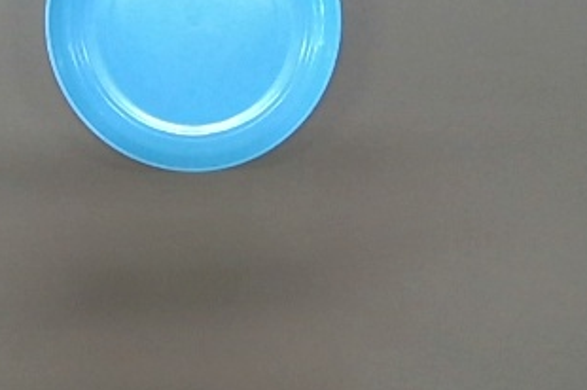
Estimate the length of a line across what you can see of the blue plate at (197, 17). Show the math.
Real size: about 19.7 cm
Opposite edges: (46, 21), (339, 21)
Apparent size = 339 - 46 = 293 px
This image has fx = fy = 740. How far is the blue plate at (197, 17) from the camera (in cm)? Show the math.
Distance from the camera = focal length * real size / apparent size = 740 * 19.7 / 293 = 49.8 cm
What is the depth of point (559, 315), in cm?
57.4
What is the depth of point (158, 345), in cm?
57.5
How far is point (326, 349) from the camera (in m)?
0.58
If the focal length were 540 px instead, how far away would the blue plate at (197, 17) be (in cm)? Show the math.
Distance from the camera = focal length * real size / apparent size = 540 * 19.7 / 293 = 36.3 cm
